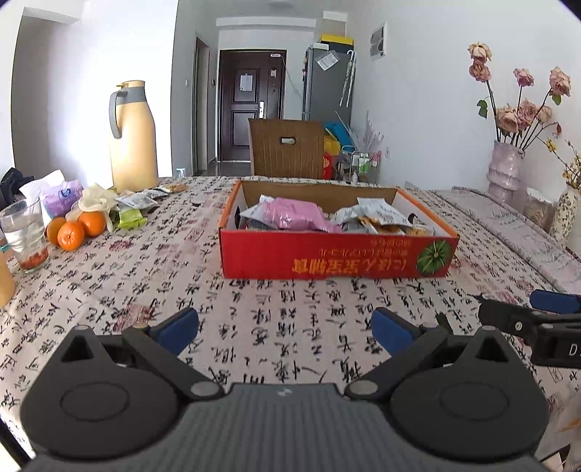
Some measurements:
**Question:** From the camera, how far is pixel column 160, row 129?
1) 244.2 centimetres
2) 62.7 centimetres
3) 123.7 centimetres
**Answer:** 1) 244.2 centimetres

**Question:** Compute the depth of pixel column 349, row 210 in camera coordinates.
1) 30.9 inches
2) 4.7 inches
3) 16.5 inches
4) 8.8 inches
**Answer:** 3) 16.5 inches

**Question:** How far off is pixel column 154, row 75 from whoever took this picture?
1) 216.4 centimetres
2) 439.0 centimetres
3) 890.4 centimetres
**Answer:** 1) 216.4 centimetres

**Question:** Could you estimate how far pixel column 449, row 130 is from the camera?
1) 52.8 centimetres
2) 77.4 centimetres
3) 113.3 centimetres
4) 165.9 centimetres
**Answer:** 3) 113.3 centimetres

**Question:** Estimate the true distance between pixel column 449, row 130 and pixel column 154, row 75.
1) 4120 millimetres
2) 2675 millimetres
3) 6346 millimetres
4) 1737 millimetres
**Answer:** 2) 2675 millimetres

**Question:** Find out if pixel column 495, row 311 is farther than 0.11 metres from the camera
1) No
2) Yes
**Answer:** 2) Yes

